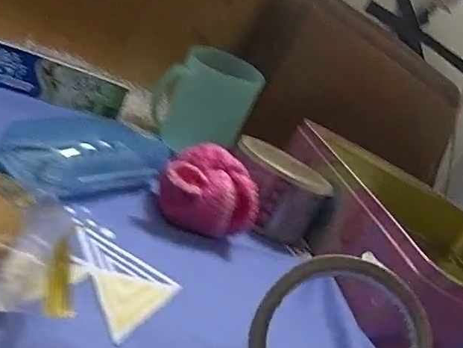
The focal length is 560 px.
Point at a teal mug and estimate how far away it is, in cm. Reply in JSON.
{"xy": [212, 92], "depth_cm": 52.2}
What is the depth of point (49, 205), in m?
0.250
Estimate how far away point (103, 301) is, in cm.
25.5
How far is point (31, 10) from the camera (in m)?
0.516
